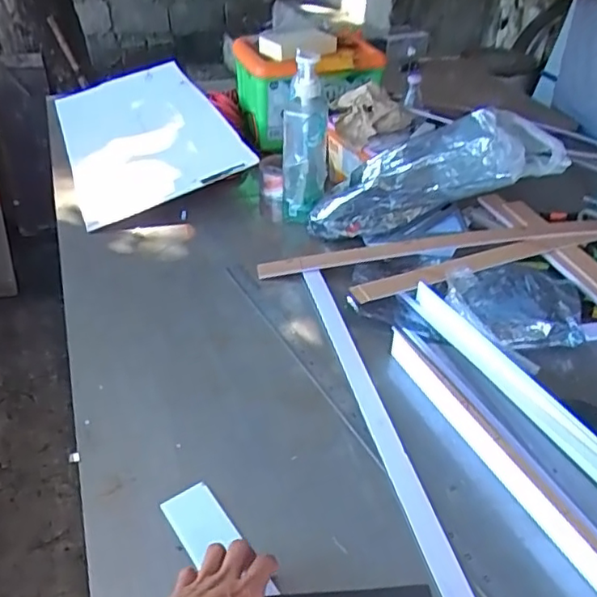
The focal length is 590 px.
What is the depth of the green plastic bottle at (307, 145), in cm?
97.9
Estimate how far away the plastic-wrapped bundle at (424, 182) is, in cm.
96.9
